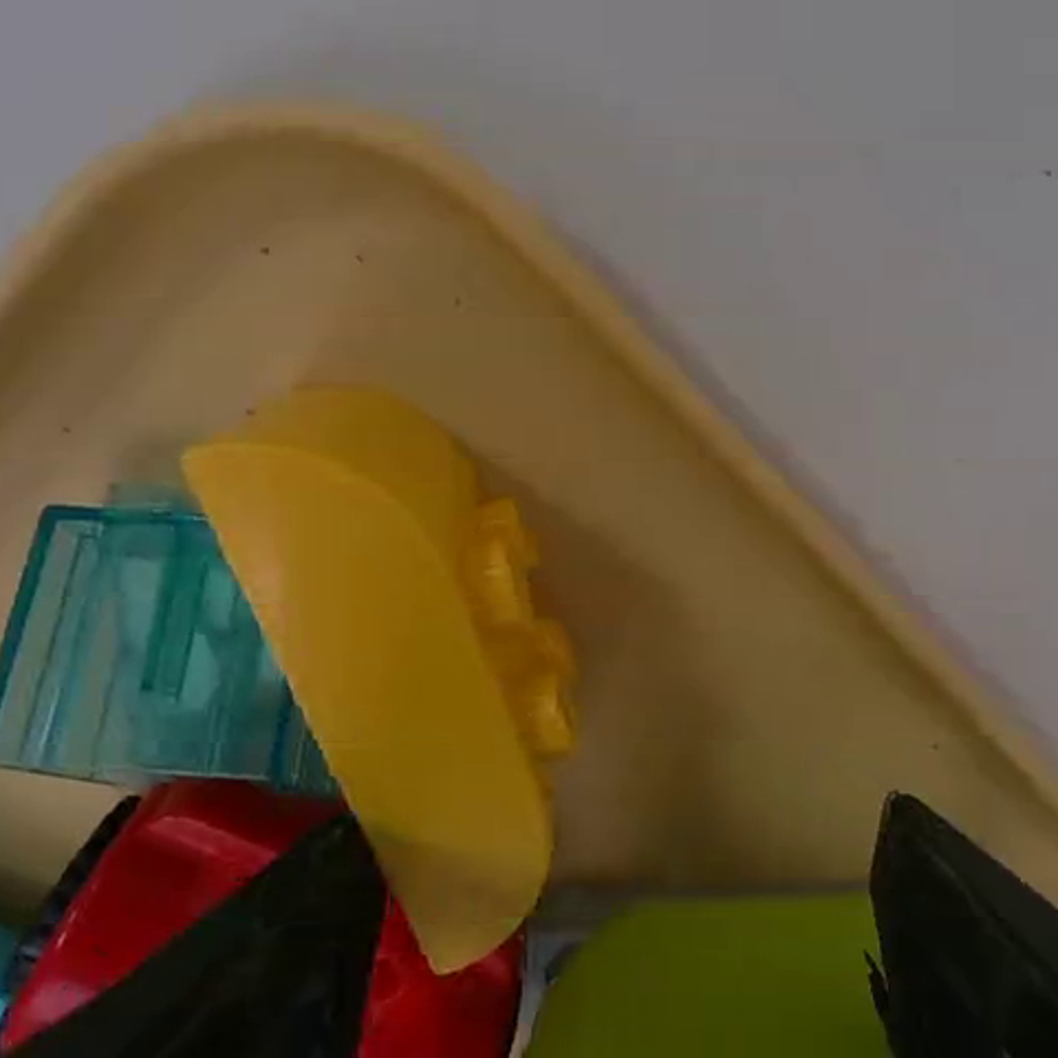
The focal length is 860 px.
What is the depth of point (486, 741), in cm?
9.0
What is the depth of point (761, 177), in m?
0.105
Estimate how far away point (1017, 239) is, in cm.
10.9
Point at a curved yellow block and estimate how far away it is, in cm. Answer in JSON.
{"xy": [371, 640], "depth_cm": 8.6}
